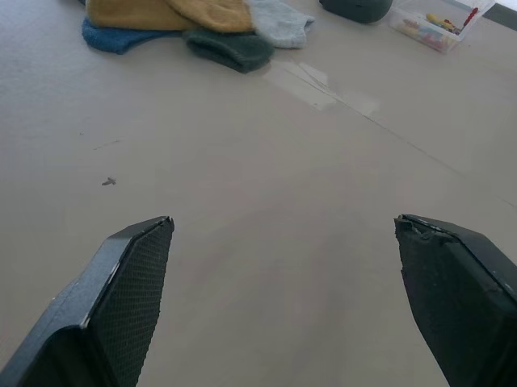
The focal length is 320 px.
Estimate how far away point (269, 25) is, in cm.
36.2
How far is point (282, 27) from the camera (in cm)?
36.2
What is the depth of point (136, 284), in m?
0.072
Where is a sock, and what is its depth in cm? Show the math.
Location: (243, 52)
Edge pixels: (189, 47), (270, 56)
Size in the image = √((270 − 189)² + (56 − 47)²) = 81 px
Actual size ≈ 8.3 cm
Depth = focal length × actual size ÷ size in the image = 320 × 8.3 ÷ 81 = 32.8 cm
